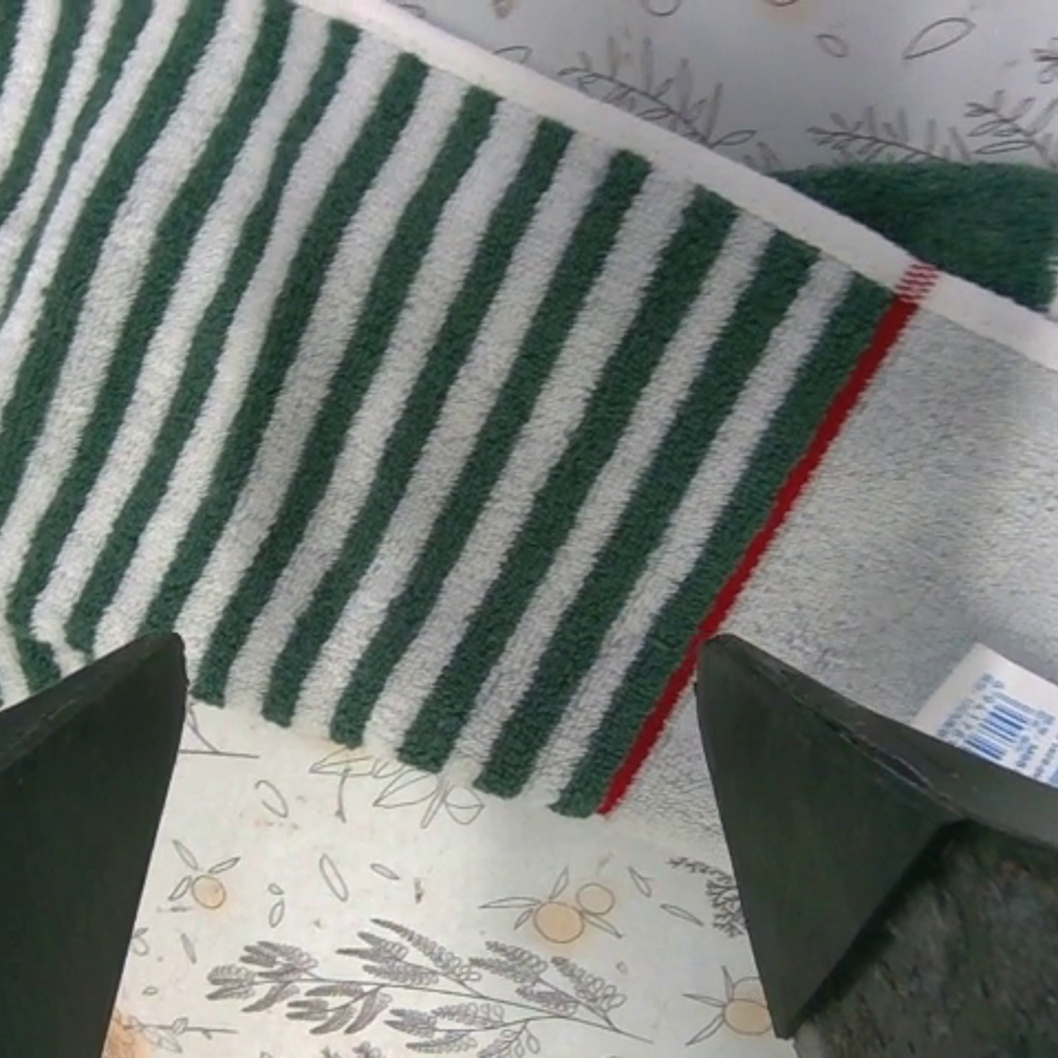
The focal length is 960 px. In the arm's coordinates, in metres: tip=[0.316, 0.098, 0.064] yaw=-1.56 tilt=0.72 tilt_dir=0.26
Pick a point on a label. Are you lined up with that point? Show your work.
Label: pixel (1001, 710)
Where the gripper would land if lowered straight down: (489, 584)
Gap right in the image ≈ 0.092 m
Gap up in the image ≈ -0.015 m
Image right, in the arm's axes = (cos(yaw), sin(yaw)) = (cos(-1.56), sin(-1.56)) = (0.011, -1.000)
Image up, in the arm's axes = (-sin(yaw), cos(yaw)) = (1.000, 0.011)
Move = gap right · image right + gap up · image up = 0.092 · (0.011, -1.000) + (-0.015) · (1.000, 0.011) = (-0.014, -0.092) m
New position = tip + move = (0.316, 0.098) + (-0.014, -0.092) = (0.302, 0.006) m
Distance to move = √((-0.014)² + (-0.092)²) = 0.093 m
Lined up (within 0.02 m)? 0.093 ≥ 0.02, so no
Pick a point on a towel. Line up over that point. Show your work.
Towel: pixel (73, 325)
Where the gripper would land if lowered straight down: (489, 584)
Gap right in the image ≈ -0.089 m
Gap up in the image ≈ 0.052 m
Image right, in the arm's axes = (cos(yaw), sin(yaw)) = (cos(-1.56), sin(-1.56)) = (0.011, -1.000)
Image up, in the arm's axes = (-sin(yaw), cos(yaw)) = (1.000, 0.011)
Move = gap right · image right + gap up · image up = -0.089 · (0.011, -1.000) + 0.052 · (1.000, 0.011) = (0.051, 0.090) m
New position = tip + move = (0.316, 0.098) + (0.051, 0.090) = (0.367, 0.188) m
Distance to move = √(0.051² + 0.090²) = 0.103 m
Already lined up (within 0.02 m)? 0.103 ≥ 0.02, so no
